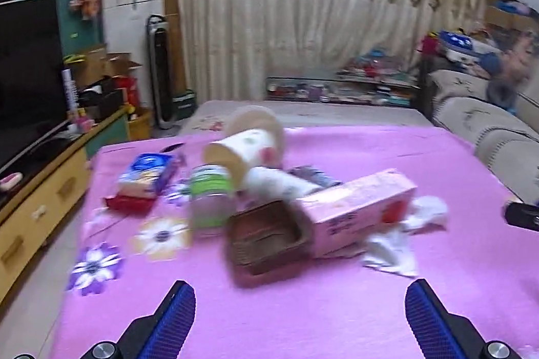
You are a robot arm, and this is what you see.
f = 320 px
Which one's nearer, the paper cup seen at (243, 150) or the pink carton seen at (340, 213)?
The pink carton sits closer.
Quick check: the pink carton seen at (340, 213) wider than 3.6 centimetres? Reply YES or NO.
YES
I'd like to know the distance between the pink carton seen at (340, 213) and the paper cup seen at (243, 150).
Around 15 centimetres.
